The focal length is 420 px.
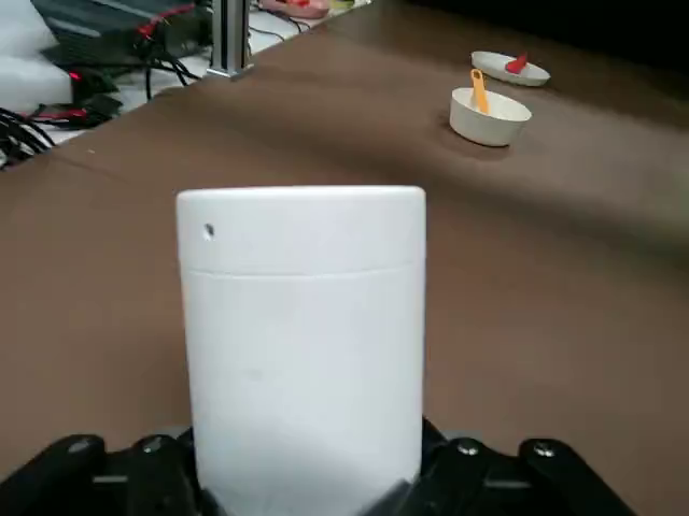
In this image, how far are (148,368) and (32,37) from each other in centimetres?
41.5

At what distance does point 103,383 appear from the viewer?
23.4 cm

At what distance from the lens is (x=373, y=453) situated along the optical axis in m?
0.090

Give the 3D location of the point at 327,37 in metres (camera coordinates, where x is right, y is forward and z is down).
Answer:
(-0.041, 0.921, -0.504)

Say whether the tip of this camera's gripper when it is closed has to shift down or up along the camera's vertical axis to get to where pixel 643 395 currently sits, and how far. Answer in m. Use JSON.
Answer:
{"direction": "down", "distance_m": 0.044}

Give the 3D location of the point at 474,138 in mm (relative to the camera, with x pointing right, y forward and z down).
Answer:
(184, 599, -181)

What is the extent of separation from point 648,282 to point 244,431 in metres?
0.455

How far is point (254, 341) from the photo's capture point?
0.270 ft

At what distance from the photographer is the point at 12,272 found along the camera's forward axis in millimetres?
281

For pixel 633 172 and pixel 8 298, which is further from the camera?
pixel 633 172

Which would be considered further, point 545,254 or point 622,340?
point 545,254

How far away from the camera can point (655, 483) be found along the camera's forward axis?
24.7 cm

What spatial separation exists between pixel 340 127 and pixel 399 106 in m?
0.154

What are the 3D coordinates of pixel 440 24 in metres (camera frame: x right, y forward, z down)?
(0.299, 1.311, -0.760)

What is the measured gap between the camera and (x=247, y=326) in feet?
0.269

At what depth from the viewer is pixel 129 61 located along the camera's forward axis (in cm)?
56.1

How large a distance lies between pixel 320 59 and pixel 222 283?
802mm

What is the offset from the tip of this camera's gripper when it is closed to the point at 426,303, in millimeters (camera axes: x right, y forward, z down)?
(72, 175, -19)

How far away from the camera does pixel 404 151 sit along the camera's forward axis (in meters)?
0.537

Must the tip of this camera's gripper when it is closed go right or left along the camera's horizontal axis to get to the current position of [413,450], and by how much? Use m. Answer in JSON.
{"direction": "right", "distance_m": 0.025}

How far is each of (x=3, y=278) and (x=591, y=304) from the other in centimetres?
45.4

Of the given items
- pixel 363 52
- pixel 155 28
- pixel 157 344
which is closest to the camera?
pixel 157 344

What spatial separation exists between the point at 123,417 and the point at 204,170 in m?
0.267

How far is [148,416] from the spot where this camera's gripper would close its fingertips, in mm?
124

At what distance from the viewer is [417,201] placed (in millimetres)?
89

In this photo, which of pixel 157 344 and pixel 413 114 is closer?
pixel 157 344

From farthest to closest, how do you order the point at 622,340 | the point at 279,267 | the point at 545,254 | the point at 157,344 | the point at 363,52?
the point at 363,52
the point at 545,254
the point at 622,340
the point at 157,344
the point at 279,267
